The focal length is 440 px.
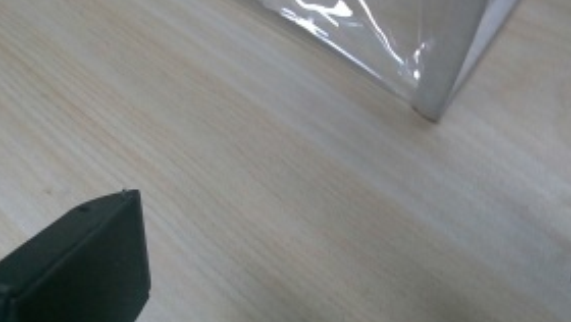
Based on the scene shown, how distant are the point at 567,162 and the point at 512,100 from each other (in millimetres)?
26

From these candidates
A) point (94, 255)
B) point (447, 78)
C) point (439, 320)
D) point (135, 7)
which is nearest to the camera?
point (94, 255)

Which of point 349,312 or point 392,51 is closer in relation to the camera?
point 349,312

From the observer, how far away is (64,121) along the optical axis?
0.164 meters

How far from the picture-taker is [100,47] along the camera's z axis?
17.5 centimetres

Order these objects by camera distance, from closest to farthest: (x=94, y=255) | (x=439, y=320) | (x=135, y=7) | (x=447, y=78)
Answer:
(x=94, y=255), (x=439, y=320), (x=447, y=78), (x=135, y=7)

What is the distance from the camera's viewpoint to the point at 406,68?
0.153 meters

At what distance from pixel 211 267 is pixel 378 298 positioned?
0.051 m

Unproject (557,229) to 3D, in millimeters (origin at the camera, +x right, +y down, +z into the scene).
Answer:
(81, 20, 125)

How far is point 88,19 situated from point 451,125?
14.4 cm

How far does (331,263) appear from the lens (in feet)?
0.431

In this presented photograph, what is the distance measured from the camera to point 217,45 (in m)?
0.168

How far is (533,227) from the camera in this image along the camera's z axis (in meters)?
0.127

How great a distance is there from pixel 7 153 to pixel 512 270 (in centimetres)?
17.1

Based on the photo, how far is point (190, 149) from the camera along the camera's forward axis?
0.153m

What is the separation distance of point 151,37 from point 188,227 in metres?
0.077

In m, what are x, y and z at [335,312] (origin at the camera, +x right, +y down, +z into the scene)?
(0.015, 0.044, 0.126)

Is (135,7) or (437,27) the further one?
(135,7)

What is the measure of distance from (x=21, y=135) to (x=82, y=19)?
0.169ft

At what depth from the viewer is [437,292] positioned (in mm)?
124

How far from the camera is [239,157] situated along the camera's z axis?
14.9 cm

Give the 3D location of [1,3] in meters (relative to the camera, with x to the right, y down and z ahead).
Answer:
(-0.115, -0.064, 0.191)

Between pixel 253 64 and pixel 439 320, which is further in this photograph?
pixel 253 64
